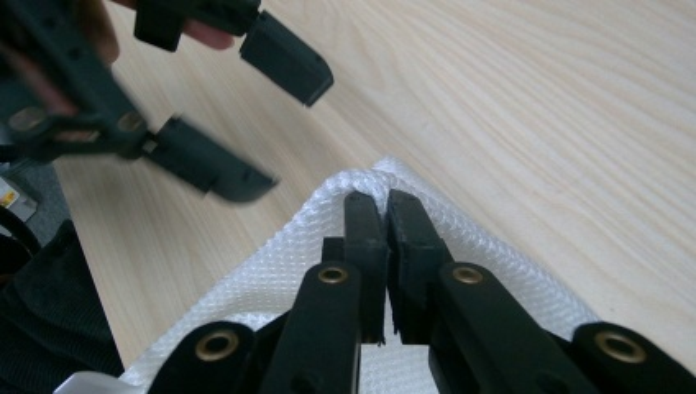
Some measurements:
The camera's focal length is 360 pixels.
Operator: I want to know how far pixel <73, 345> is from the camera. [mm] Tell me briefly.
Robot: The estimated depth of pixel <73, 345> from the camera is 233 mm.
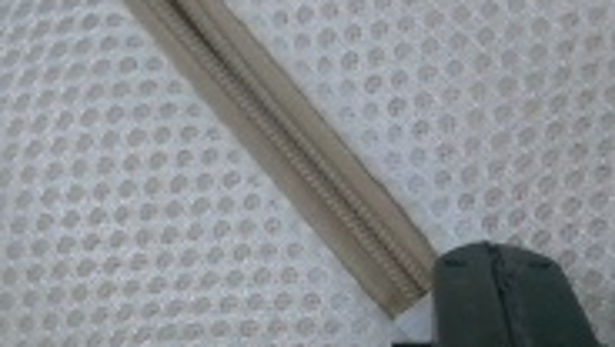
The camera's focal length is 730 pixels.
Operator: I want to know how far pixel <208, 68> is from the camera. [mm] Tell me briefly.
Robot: The estimated depth of pixel <208, 68> from the camera is 133 mm.
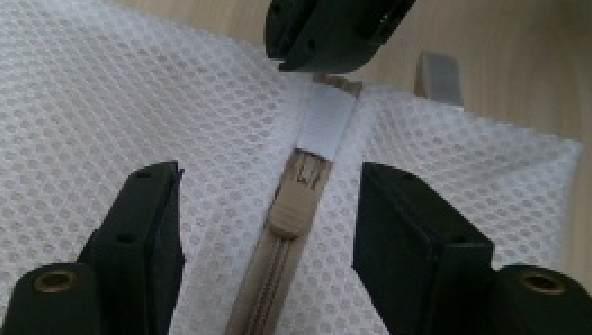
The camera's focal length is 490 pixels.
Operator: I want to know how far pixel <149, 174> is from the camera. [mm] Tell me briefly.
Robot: The estimated depth of pixel <149, 174> from the camera is 91 mm.
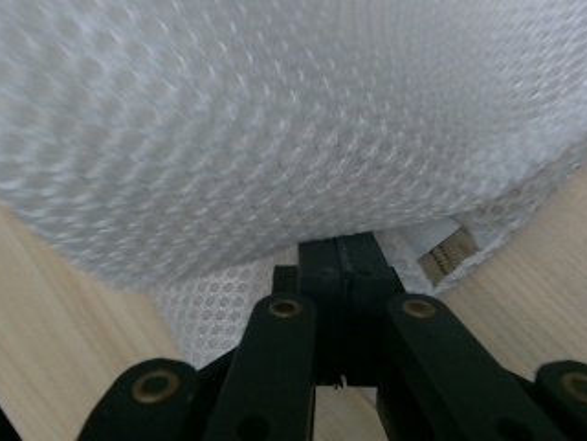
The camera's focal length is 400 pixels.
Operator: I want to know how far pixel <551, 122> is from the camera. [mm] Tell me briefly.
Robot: The estimated depth of pixel <551, 122> from the camera is 87 mm.
